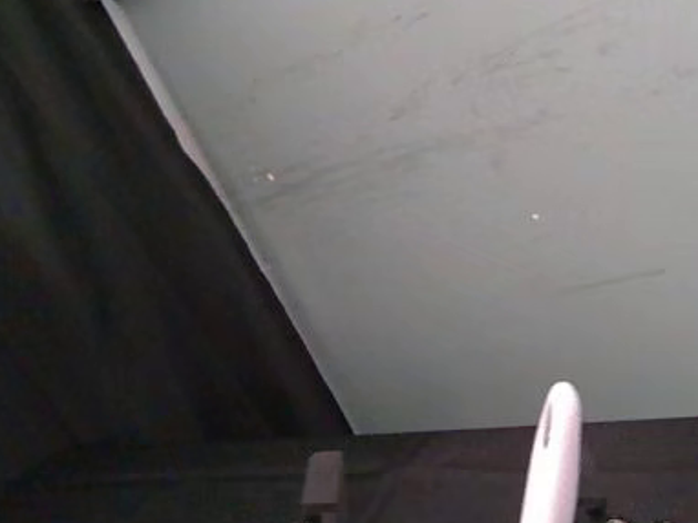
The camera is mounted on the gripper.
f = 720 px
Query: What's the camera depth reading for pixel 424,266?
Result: 880 mm.
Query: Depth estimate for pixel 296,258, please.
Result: 994 mm.
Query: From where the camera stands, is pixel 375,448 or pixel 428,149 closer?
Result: Pixel 375,448.
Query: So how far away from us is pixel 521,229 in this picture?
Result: 783 mm.
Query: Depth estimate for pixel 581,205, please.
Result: 730 mm.
